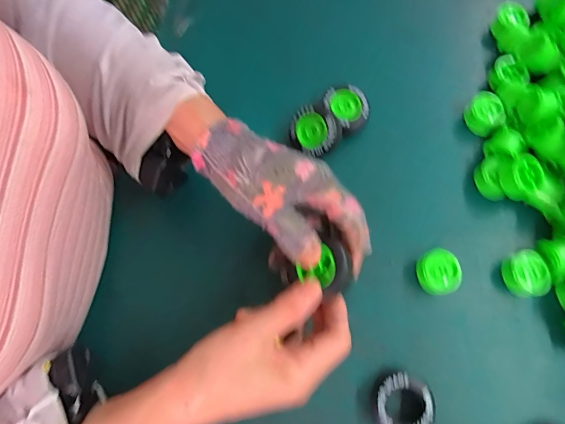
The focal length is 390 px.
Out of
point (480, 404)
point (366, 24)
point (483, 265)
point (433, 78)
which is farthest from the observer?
point (366, 24)

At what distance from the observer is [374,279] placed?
0.361m

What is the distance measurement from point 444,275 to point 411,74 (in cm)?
33.8

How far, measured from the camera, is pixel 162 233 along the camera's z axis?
387 mm

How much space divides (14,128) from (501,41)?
0.463 meters

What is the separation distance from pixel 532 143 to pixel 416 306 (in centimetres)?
18.9

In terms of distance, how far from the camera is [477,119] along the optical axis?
0.386 m

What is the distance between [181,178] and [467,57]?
38.0cm

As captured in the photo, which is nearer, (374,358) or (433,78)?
(374,358)

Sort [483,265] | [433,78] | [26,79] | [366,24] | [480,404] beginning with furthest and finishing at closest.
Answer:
[366,24] → [433,78] → [483,265] → [480,404] → [26,79]

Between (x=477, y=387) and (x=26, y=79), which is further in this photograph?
(x=477, y=387)

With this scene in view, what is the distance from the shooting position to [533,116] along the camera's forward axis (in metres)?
0.365

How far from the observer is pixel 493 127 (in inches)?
14.88

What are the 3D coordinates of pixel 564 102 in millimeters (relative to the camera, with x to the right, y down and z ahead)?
(267, -103, 349)

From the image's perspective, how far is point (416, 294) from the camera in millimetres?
355

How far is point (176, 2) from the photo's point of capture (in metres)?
0.457

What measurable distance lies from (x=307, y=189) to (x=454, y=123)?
0.236 metres

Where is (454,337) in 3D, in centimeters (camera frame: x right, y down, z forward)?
(15.5, 11.4, 34.0)

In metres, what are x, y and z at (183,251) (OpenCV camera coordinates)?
(-0.095, 0.039, 0.386)

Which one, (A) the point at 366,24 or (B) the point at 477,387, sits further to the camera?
(A) the point at 366,24

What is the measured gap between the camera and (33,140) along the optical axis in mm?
240

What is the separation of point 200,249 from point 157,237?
0.043 metres

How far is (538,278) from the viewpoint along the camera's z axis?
329mm
